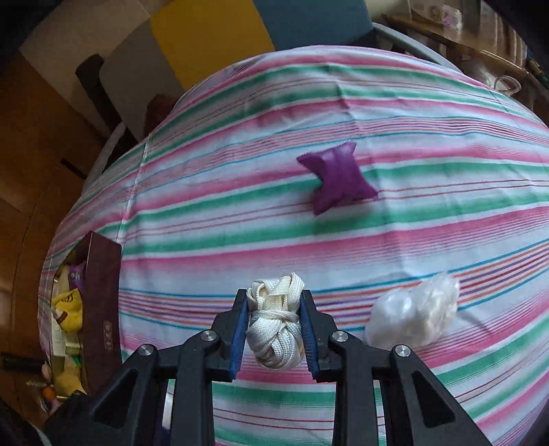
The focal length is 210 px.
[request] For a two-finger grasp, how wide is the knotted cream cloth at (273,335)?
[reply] 0.025m.
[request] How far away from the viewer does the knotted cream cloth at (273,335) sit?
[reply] 0.094m.
